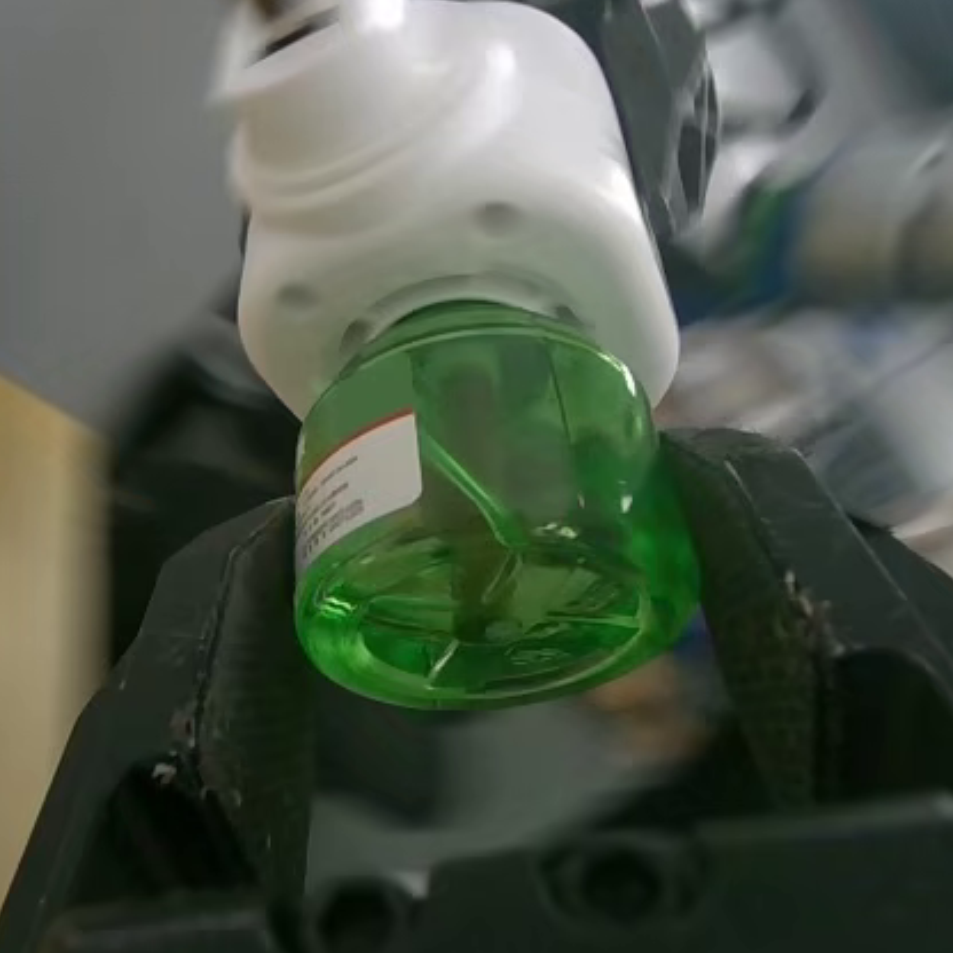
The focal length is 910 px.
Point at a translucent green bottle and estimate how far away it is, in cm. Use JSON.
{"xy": [495, 550], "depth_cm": 8.6}
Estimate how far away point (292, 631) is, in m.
0.094
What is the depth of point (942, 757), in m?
0.061
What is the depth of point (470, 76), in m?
0.107
